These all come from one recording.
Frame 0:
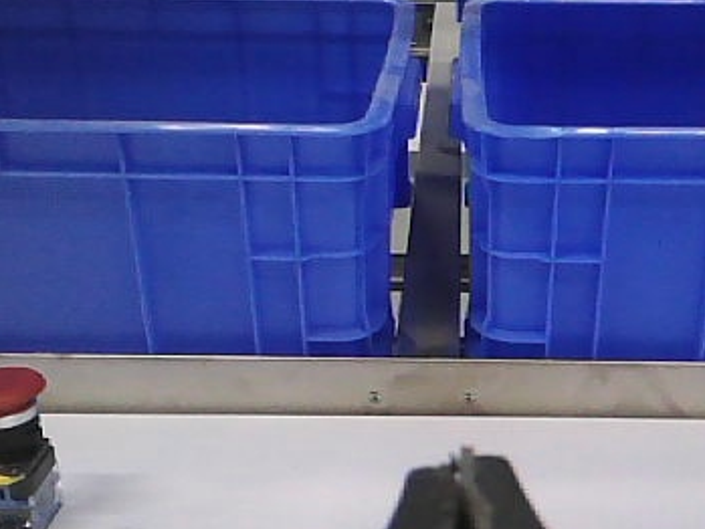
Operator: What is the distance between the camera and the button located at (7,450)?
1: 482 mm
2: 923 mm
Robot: 1
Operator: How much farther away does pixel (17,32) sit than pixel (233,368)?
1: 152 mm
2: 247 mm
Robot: 2
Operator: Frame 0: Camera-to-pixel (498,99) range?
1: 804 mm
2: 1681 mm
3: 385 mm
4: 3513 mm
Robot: 1
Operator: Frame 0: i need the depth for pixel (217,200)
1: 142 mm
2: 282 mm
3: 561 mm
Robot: 3
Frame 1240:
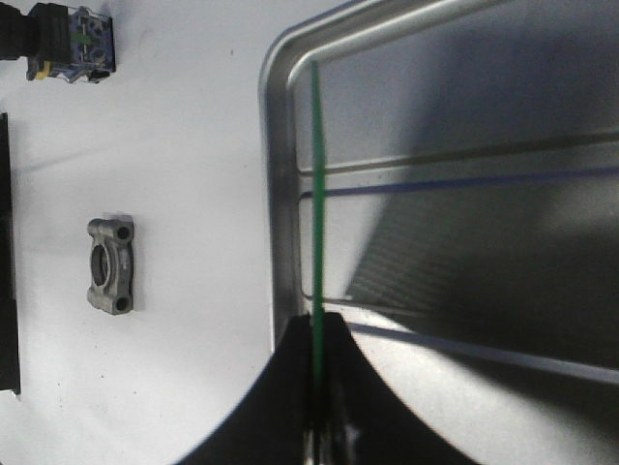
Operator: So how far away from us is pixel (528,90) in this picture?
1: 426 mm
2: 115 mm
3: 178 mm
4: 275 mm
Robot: 2
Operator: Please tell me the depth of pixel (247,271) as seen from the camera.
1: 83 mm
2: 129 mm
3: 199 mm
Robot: 3
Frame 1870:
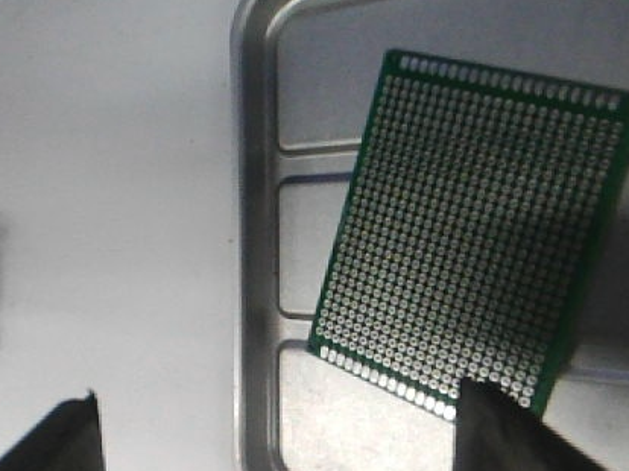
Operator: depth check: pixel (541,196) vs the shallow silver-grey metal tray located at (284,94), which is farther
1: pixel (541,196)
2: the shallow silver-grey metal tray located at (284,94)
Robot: 2
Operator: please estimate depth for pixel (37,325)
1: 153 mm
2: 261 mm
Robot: 2
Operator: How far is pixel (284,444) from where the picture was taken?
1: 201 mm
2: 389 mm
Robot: 1
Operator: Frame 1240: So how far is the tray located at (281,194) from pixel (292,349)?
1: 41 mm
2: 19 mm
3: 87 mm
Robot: 3
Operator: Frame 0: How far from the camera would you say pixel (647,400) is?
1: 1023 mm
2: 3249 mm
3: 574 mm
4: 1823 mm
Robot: 3
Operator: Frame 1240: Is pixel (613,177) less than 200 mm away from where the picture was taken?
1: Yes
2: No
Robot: 1
